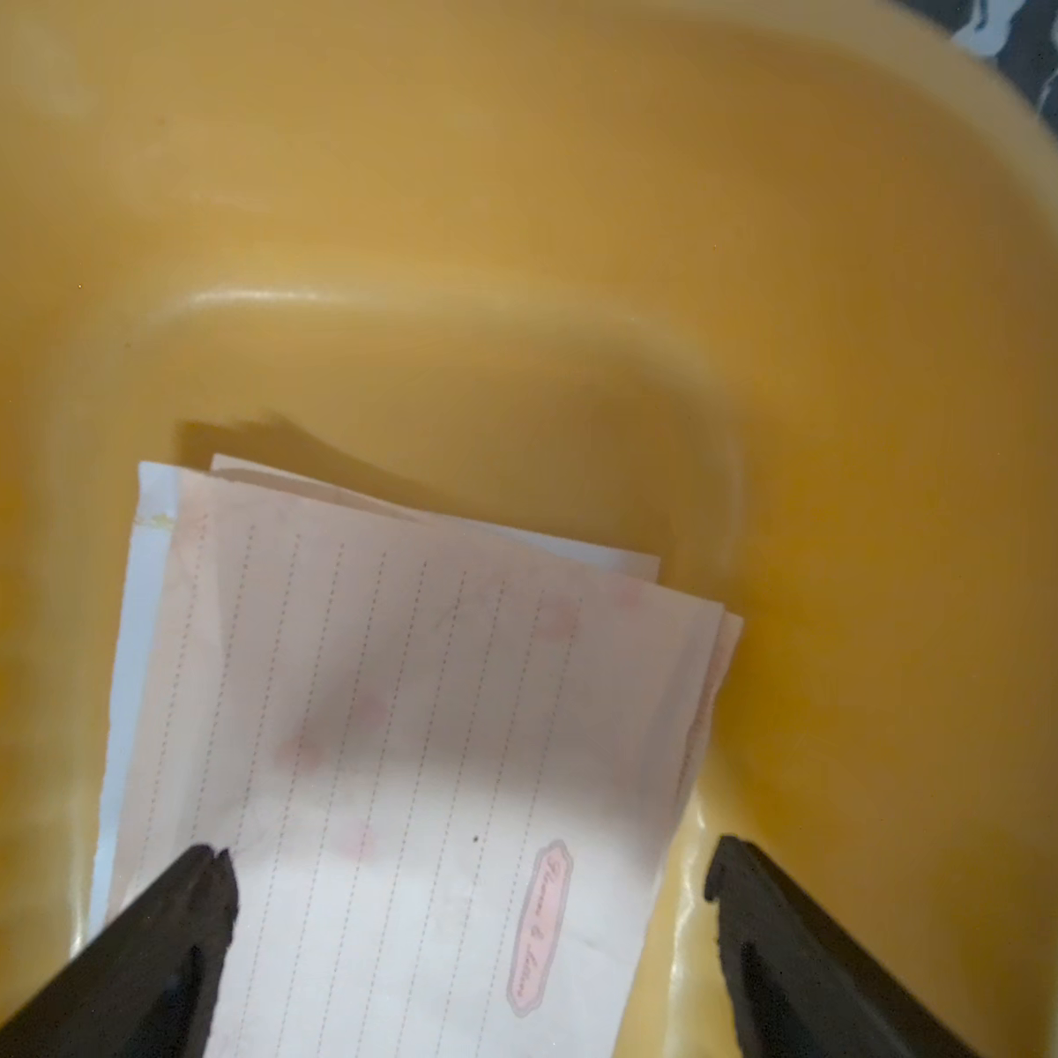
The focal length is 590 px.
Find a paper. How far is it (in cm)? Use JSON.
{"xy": [426, 703], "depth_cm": 11.4}
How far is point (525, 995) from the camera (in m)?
0.119
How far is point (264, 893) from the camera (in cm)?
11.3
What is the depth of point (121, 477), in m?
0.107
